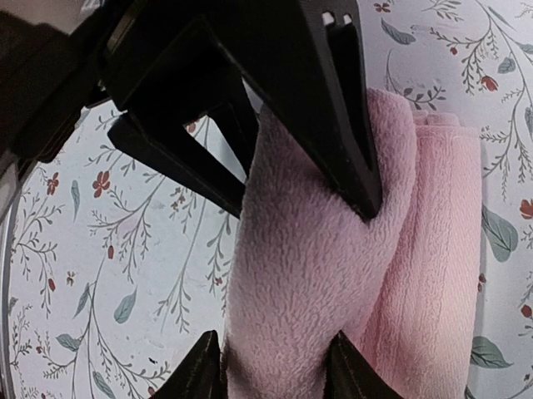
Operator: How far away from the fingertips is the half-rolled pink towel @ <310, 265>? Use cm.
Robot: Looks like 3.7 centimeters.
